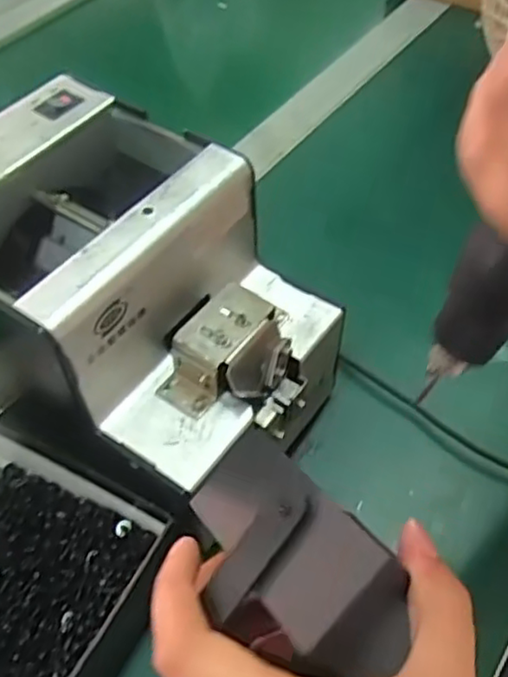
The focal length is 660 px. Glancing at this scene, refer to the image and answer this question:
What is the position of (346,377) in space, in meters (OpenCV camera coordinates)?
(0.057, 0.025, 0.394)

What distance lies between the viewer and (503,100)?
14.9 cm

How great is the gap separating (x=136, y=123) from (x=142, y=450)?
0.159 meters

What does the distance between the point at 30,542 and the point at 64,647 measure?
0.196 feet

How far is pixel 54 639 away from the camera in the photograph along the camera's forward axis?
29.6 centimetres

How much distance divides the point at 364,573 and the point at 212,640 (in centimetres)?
5.2

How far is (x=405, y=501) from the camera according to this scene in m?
0.354

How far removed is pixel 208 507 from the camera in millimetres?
246

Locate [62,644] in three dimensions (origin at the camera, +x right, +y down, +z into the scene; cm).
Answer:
(-8.4, 13.8, 29.3)

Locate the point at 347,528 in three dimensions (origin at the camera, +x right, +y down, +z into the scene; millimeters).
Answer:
(31, 62, 210)

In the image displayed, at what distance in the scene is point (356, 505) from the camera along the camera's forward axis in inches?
13.94

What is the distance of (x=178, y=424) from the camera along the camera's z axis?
0.293 meters

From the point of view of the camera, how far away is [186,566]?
0.743ft

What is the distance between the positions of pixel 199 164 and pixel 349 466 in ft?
0.599

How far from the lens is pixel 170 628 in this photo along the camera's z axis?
20.5 centimetres

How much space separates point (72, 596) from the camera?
31.0cm

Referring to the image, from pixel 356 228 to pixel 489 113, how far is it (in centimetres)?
33.1
